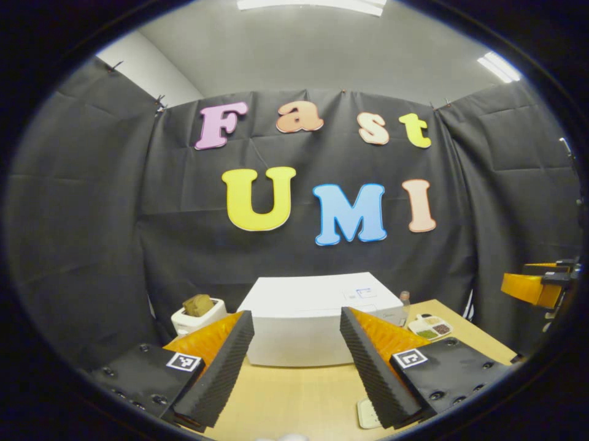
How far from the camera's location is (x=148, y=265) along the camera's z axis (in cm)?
78.7

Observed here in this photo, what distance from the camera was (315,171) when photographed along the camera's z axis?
37.05 inches

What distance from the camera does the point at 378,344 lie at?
0.083 metres

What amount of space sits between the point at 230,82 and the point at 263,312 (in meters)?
2.377

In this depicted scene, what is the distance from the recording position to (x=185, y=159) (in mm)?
897

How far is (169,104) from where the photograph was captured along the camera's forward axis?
1.035m

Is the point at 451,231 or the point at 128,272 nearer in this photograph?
the point at 128,272

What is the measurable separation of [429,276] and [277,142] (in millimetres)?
1173

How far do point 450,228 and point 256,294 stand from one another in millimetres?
1095

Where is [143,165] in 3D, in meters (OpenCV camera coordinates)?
(-0.840, -0.356, 0.813)

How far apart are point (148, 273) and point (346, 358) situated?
0.999 meters

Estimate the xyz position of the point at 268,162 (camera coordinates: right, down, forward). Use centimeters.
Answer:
(-13.0, -33.4, 93.9)

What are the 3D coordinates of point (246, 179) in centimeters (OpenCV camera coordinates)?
(-23.2, -22.7, 90.7)

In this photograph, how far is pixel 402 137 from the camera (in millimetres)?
981

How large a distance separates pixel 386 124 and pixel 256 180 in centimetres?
89.1

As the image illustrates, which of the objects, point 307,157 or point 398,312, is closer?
point 398,312

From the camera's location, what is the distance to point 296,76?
141.4 cm

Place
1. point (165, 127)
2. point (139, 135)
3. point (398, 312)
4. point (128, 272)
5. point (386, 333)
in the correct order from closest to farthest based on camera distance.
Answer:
point (386, 333)
point (398, 312)
point (128, 272)
point (139, 135)
point (165, 127)

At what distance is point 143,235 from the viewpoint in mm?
786

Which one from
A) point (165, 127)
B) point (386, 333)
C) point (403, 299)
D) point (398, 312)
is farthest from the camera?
point (165, 127)

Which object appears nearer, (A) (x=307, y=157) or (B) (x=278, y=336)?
(B) (x=278, y=336)

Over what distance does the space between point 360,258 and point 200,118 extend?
129.3cm

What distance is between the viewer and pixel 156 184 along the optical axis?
2.741 ft
